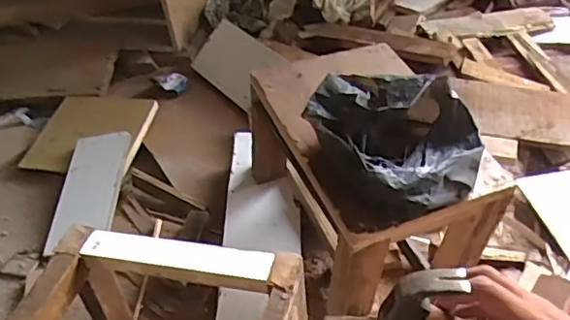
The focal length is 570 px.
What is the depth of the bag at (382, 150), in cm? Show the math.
Edge pixels: (305, 117), (473, 117)
Real size ~ 19.5 cm
Size in pixels = 473 - 305 = 168 px
Depth = focal length * real size / size in pixels = 570 * 19.5 / 168 = 66.2 cm
